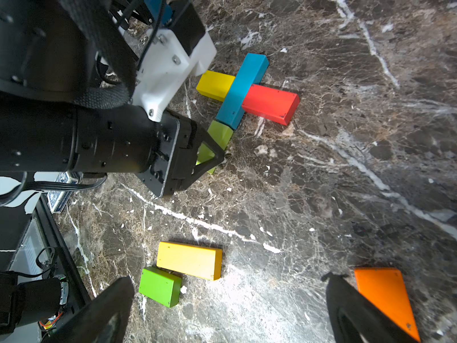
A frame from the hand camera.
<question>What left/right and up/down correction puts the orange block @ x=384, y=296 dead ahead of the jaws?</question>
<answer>right: 11.4 cm; down: 4.7 cm</answer>
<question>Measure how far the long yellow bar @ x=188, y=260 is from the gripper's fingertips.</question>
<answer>14.7 cm</answer>
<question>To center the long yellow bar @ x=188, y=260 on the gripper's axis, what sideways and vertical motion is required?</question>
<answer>left: 4.6 cm; down: 9.8 cm</answer>
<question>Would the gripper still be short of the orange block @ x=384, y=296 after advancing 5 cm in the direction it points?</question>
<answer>nope</answer>
